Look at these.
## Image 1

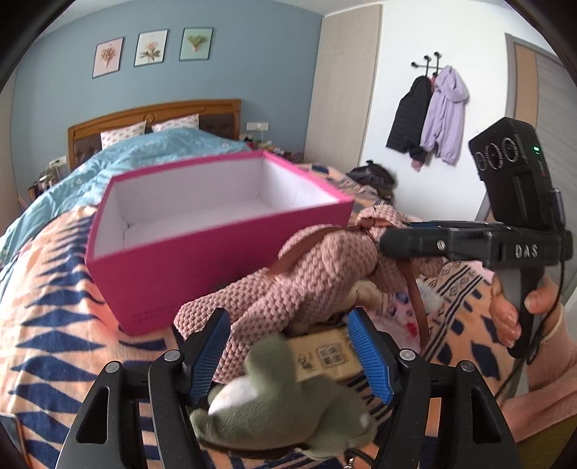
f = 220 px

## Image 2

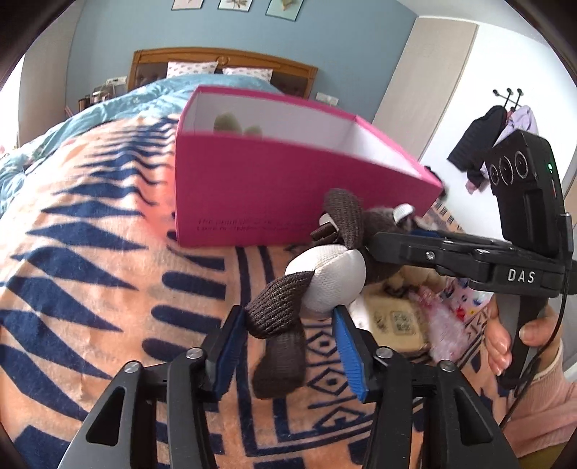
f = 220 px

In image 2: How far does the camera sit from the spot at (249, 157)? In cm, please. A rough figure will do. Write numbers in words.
Fourteen centimetres.
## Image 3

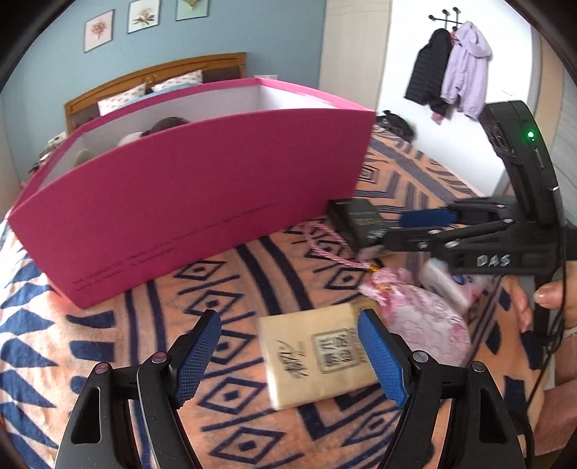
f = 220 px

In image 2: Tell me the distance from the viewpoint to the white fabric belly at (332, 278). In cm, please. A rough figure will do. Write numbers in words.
Eleven centimetres.
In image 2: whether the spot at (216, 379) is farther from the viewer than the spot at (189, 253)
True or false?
False.
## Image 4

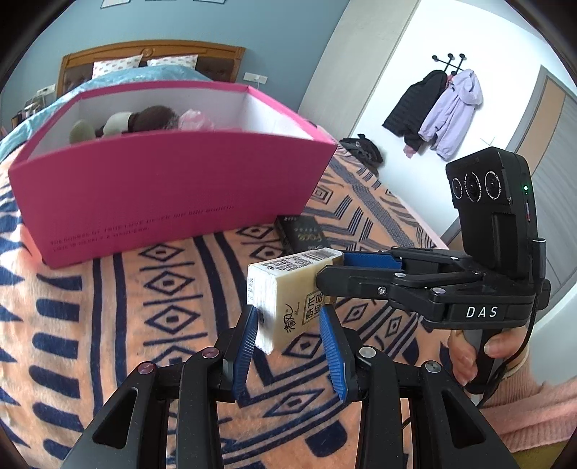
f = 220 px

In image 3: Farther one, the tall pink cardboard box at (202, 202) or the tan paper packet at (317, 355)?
The tall pink cardboard box.
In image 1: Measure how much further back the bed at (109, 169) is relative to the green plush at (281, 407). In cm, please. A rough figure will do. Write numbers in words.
Eighty centimetres.
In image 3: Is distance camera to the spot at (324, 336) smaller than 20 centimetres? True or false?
True.
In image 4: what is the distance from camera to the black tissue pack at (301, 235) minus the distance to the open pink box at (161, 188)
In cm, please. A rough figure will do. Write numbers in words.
Nine centimetres.
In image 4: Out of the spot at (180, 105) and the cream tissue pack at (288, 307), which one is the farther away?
The spot at (180, 105).
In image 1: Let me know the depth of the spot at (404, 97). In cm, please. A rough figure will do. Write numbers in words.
One hundred twenty-two centimetres.
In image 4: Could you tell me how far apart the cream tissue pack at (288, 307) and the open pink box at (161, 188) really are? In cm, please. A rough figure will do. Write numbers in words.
Twelve centimetres.
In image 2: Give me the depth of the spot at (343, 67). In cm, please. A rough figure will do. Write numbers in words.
One hundred sixty centimetres.
